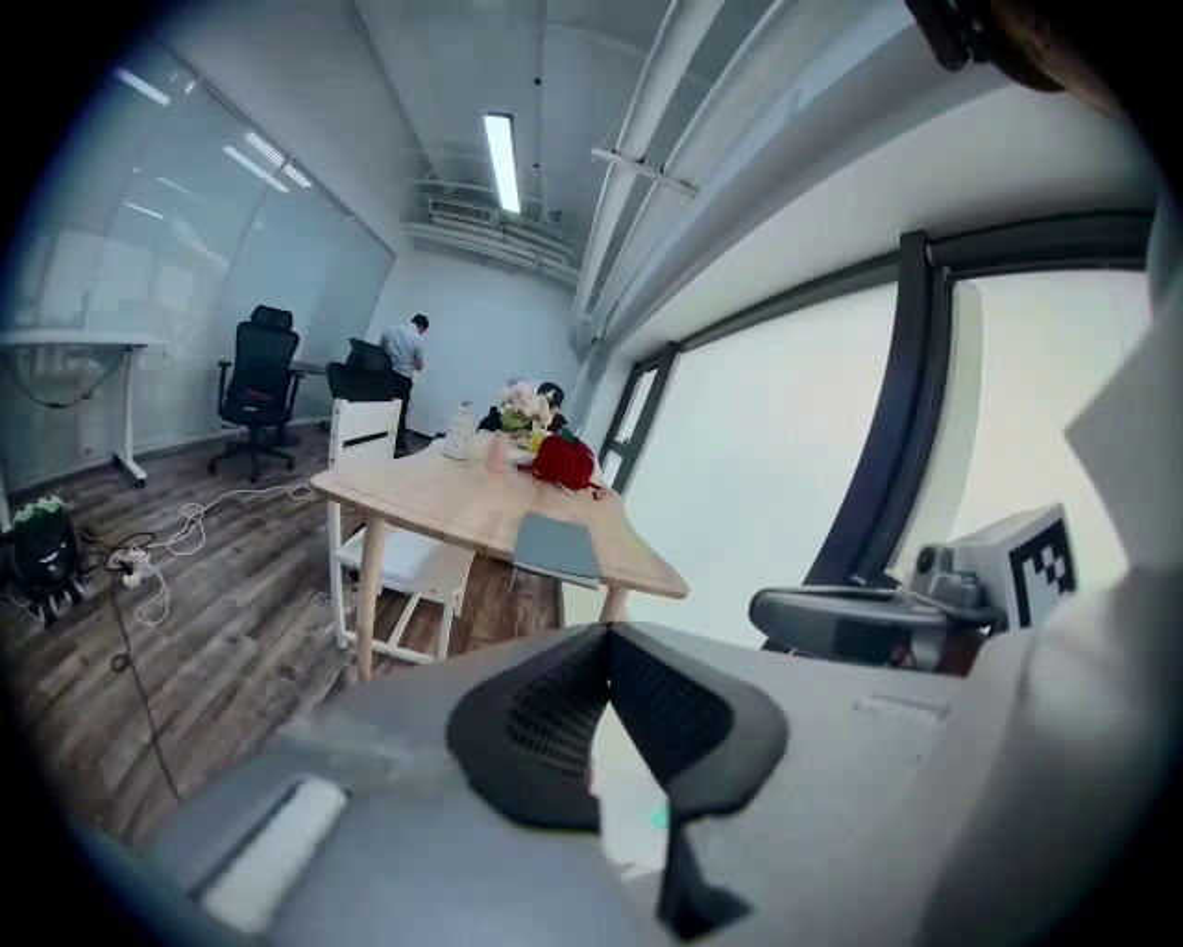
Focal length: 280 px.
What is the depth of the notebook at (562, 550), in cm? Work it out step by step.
True span ≈ 14.8 cm
Edges: (517, 539), (595, 559)
Span in the image = √((595 − 517)² + (559 − 539)²) = 81 px
Depth = focal length × true span ÷ span in the image = 280 × 14.8 ÷ 81 = 51.2 cm
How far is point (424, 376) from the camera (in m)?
3.36
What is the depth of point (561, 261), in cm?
300.1
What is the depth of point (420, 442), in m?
3.39
